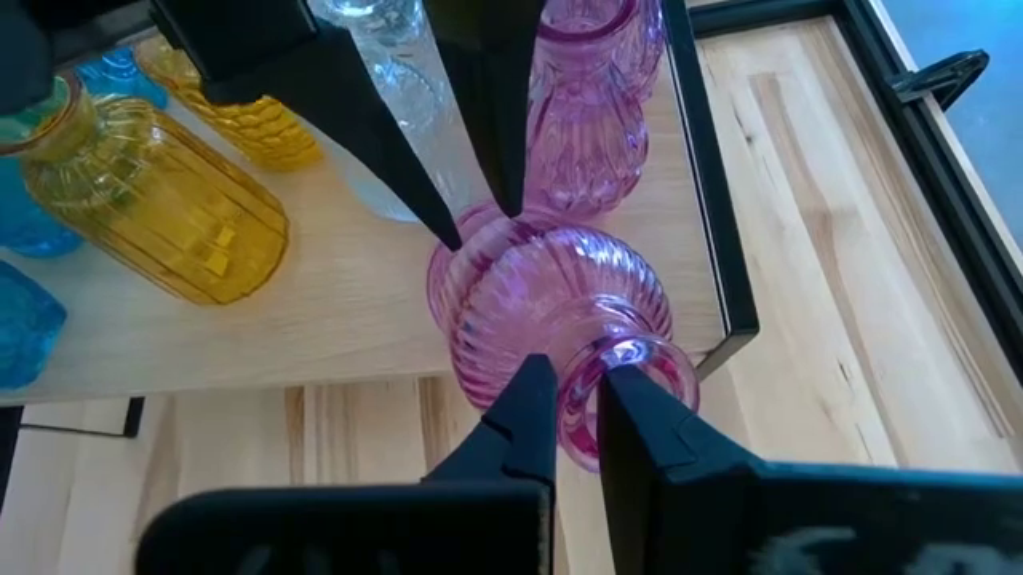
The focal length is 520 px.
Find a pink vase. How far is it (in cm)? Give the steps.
Location: (545, 288)
Edge pixels: (459, 382), (651, 270)
Apparent size = √((651 − 459)² + (382 − 270)²) = 222 px
Real size ≈ 5.9 cm
Distance = focal length × real size ÷ apparent size = 520 × 5.9 ÷ 222 = 13.8 cm
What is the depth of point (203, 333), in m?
0.257
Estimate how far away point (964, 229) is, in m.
0.376
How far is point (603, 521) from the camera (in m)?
0.342
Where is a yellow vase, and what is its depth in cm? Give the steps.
Location: (122, 173)
Edge pixels: (101, 247), (182, 128)
Apparent size = √((182 − 101)² + (247 − 128)²) = 144 px
Real size ≈ 5.7 cm
Distance = focal length × real size ÷ apparent size = 520 × 5.7 ÷ 144 = 20.6 cm
